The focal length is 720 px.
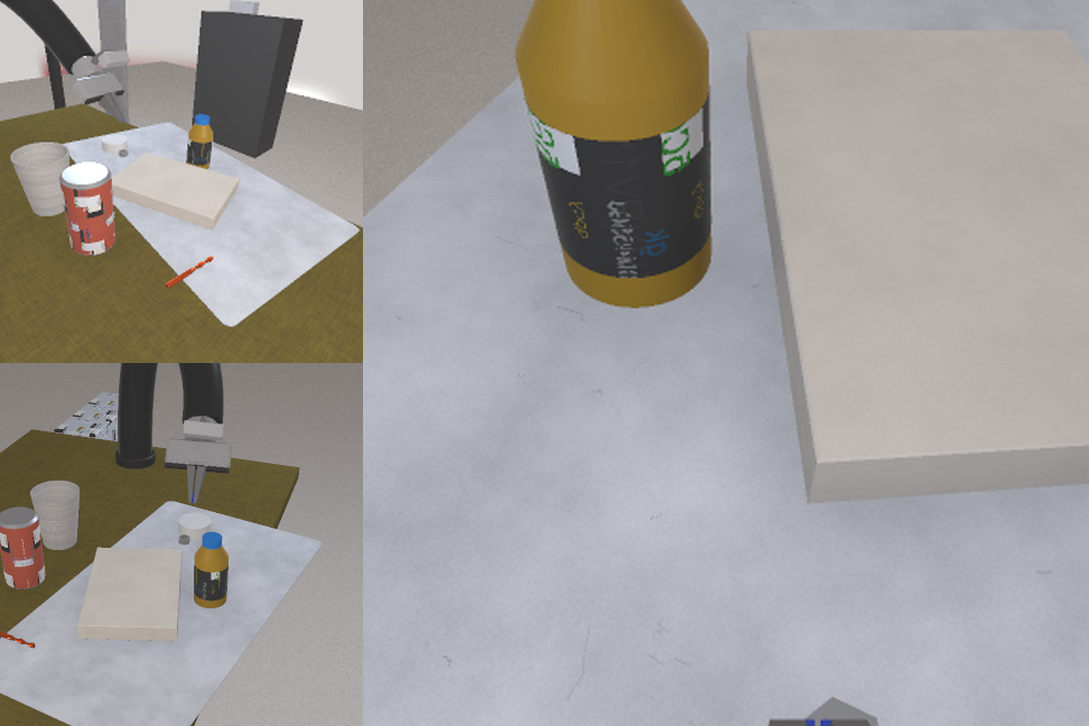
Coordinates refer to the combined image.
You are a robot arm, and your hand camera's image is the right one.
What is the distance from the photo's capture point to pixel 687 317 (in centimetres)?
25.0

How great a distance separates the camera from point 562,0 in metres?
0.18

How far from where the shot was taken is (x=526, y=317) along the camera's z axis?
25.0 cm

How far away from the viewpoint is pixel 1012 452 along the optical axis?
0.19m

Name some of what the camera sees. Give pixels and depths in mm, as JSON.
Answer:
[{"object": "bottle", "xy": [623, 142], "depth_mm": 198}, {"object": "box", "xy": [983, 273], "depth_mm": 229}]

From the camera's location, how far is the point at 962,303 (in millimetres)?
221

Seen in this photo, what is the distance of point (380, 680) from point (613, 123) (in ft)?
0.50

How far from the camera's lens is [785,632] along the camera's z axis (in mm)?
187

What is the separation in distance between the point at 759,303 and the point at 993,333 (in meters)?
0.08

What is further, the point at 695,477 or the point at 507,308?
the point at 507,308

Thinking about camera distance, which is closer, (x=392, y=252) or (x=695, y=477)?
(x=695, y=477)

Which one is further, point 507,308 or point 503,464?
point 507,308

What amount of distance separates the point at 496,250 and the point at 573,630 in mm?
143

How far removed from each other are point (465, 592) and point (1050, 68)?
0.30m

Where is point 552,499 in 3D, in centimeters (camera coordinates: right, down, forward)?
(-4.9, 3.9, 21.0)

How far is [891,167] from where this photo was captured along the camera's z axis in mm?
260

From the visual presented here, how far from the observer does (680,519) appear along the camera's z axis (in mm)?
206

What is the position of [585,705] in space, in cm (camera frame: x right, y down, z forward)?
(-3.4, 8.3, 17.7)
